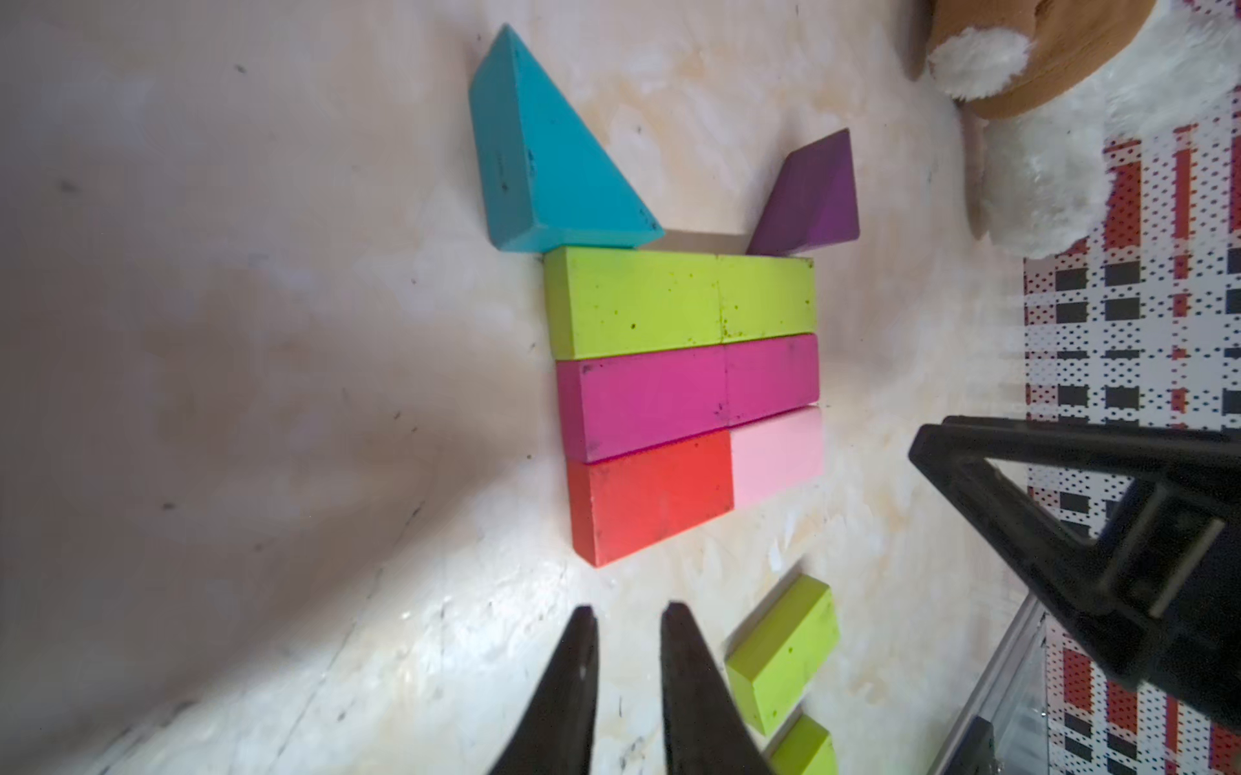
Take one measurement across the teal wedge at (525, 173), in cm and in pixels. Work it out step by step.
Real size: about 3.2 cm
Edges: (485, 204), (587, 128)
Size in pixels = sqrt((587 - 485)^2 + (204 - 128)^2) = 127 px
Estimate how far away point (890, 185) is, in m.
0.256
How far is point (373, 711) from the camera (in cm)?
10.9
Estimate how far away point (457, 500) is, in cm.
11.9
